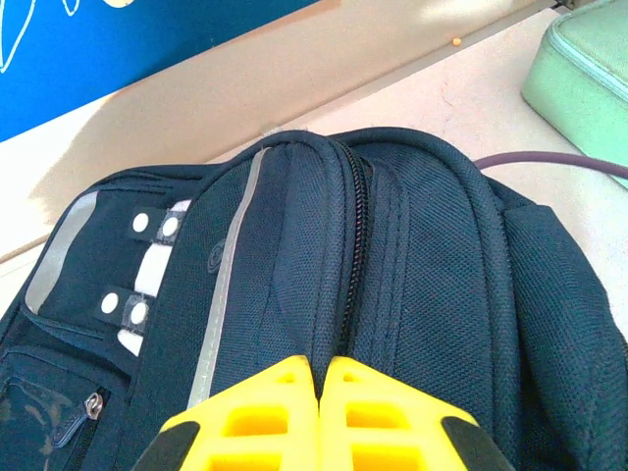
Q1. The spot at (x=414, y=46) — depth? Answer in metres. Digits only.
A1. 0.569

Q2. Give me the depth of the mint-green case located at (x=580, y=68). Answer in metres. Digits only.
A2. 0.405

Q3. What's the distance from my viewpoint to the spot at (x=203, y=100)? Answer in metres. Digits only.
A3. 0.471

Q4. Compute the depth of the spot at (x=210, y=146) in camera coordinates. Answer in metres. Digits only.
A4. 0.527

Q5. Tell me if the spot at (x=582, y=56) is nearer to the camera than 0.21 metres.
A5. no

Q6. what depth is the spot at (x=478, y=229) at
Answer in metres. Digits only.
A6. 0.109

Q7. Does the spot at (x=488, y=277) lie farther from the camera than the spot at (x=37, y=346)?
A7. no

Q8. Please compute the straight-line distance between the spot at (x=488, y=277) and the mint-green case located at (x=580, y=68). Answer in metres. Digits only.
A8. 0.425

